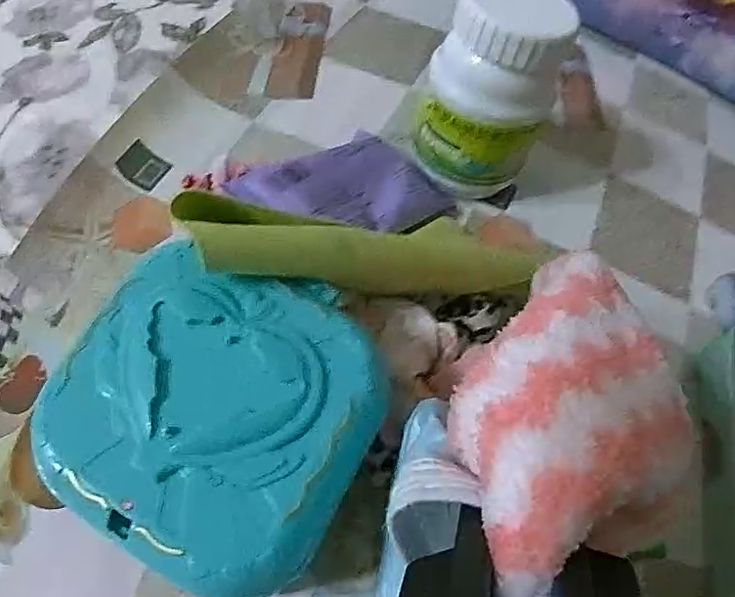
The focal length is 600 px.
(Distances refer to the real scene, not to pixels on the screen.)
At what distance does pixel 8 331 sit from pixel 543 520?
0.23 meters

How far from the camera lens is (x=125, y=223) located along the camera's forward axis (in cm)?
26.4

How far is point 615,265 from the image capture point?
0.28m

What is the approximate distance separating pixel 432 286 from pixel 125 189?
0.17m

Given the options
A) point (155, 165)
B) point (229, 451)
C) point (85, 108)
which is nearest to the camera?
point (229, 451)

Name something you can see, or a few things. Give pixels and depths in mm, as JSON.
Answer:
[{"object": "purple cloth", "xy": [344, 181], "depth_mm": 258}, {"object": "teal embossed case", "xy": [202, 425], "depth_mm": 135}, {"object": "green folded cloth", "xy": [359, 249], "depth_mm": 166}]

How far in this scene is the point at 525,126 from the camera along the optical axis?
0.811ft

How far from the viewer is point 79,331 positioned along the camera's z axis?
236mm

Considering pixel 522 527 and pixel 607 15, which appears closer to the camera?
pixel 522 527

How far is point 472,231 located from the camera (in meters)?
0.28

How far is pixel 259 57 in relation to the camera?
32.7 cm

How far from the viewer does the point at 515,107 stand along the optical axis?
0.24m

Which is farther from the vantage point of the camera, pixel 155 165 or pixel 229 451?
pixel 155 165

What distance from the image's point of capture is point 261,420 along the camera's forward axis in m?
0.14

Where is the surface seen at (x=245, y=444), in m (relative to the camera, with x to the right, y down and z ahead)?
(-0.029, 0.033, 0.136)

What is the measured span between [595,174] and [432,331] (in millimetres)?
182

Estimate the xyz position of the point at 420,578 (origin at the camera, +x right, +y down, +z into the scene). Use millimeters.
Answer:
(7, 45, 88)

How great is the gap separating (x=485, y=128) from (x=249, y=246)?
14.1 cm
